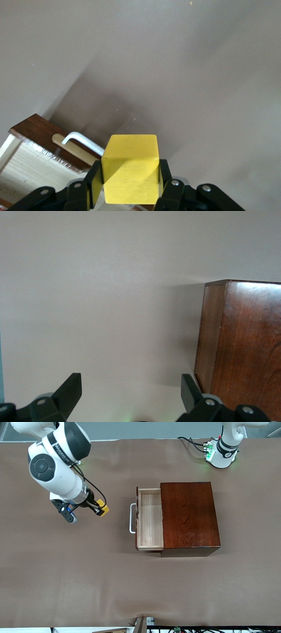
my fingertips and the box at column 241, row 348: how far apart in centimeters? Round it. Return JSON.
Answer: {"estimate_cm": 35}
